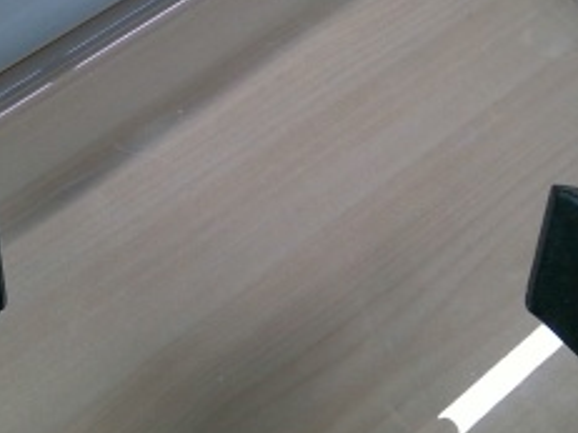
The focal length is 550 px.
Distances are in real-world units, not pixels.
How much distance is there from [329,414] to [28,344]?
2.99 inches

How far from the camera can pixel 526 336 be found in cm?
14.9

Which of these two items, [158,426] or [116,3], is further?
[116,3]

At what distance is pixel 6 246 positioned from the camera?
13.6 cm

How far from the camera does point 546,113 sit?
17.0 cm

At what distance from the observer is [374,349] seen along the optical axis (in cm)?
14.2

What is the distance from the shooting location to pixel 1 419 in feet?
0.404

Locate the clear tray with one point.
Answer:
(223, 213)

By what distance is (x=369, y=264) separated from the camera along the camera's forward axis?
0.486 feet

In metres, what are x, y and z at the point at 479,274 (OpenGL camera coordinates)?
(0.050, -0.015, -0.152)

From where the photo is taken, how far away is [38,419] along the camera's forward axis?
0.125 meters

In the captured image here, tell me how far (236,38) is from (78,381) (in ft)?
0.351

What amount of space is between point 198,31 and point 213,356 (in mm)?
96

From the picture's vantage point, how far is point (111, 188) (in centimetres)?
14.5

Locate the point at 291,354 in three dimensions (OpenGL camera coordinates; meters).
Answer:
(0.000, -0.034, -0.138)

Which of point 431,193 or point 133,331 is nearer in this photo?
point 133,331

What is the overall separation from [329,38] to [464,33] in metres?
0.043

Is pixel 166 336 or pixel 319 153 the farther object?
pixel 319 153
